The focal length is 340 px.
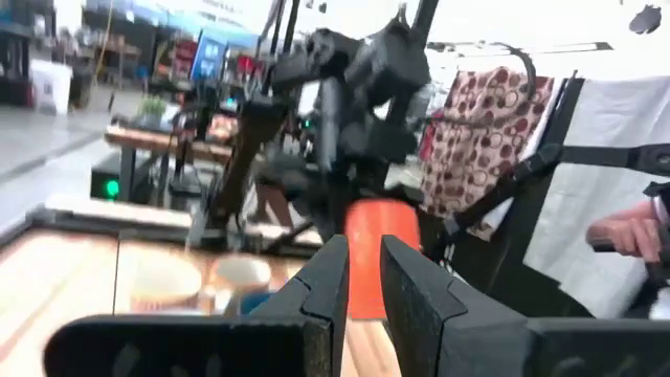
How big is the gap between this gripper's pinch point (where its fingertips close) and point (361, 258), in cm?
19.4

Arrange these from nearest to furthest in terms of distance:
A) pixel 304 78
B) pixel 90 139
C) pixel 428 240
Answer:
pixel 304 78, pixel 428 240, pixel 90 139

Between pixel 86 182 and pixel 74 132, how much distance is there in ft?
5.815

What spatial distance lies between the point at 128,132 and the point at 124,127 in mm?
97

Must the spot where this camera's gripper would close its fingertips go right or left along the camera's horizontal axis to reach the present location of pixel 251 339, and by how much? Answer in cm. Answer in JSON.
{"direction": "left", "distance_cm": 1.9}

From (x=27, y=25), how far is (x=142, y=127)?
4.669 metres

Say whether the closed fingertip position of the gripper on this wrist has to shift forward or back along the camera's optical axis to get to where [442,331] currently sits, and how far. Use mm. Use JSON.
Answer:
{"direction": "back", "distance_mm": 49}

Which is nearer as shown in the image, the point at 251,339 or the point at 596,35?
the point at 251,339

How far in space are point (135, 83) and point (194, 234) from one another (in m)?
5.796

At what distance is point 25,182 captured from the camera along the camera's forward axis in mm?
2804

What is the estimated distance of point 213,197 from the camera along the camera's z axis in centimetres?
78.2

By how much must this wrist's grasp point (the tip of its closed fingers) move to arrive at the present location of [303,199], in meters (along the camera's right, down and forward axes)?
(-0.044, -0.011, 0.232)

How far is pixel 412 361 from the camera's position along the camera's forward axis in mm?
77

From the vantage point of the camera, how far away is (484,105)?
2809 millimetres

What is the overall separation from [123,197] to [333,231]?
1821 mm

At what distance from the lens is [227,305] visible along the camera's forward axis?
44.3 cm

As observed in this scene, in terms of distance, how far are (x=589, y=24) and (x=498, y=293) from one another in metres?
2.921

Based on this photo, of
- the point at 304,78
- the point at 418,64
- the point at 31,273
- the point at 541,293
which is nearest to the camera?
the point at 418,64

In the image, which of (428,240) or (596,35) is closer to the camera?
(428,240)

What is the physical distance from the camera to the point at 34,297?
54.1 cm

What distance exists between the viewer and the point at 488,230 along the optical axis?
2712mm

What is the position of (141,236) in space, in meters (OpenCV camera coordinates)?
(-0.448, 0.102, 0.773)

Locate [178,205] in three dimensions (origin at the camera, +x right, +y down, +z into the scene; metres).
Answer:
(-1.244, 0.112, 2.654)

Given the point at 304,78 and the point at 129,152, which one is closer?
the point at 304,78

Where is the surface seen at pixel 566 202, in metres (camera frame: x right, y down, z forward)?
(1.505, 0.073, 2.203)

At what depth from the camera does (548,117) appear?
233.3 centimetres

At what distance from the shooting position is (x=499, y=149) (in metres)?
2.633
